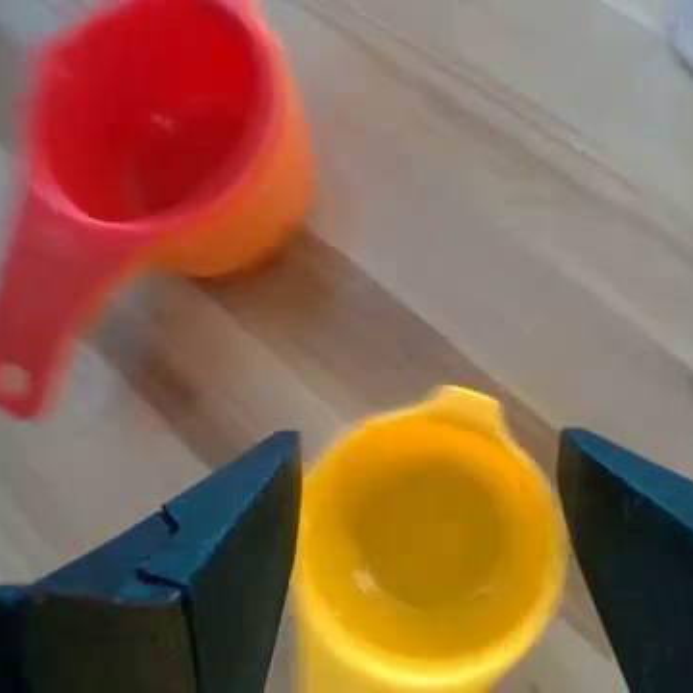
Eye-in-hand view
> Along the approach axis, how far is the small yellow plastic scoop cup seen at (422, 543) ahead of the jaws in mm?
67 mm
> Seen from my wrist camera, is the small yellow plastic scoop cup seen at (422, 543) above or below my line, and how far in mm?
Down 71 mm
